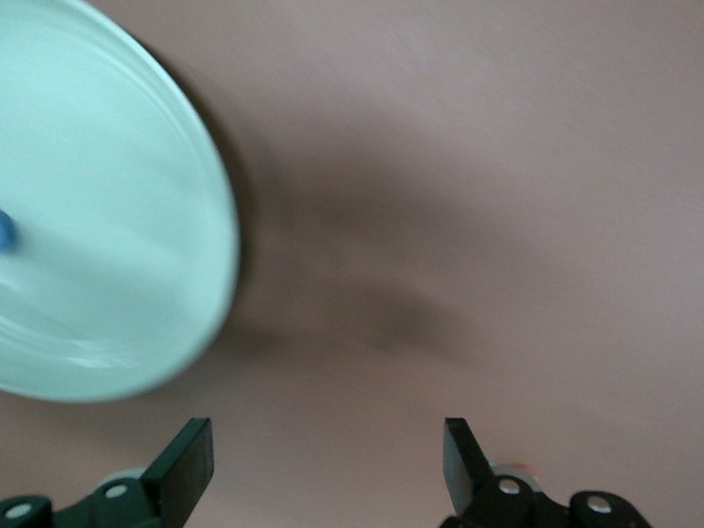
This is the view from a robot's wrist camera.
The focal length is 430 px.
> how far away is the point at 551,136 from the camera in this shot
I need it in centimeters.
19.9 cm
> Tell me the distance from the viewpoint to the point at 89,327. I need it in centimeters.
23.7 cm
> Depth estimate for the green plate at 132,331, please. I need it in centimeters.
23.4 cm
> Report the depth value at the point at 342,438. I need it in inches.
10.5 in
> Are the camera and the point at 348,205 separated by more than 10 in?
No
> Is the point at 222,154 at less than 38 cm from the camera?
Yes
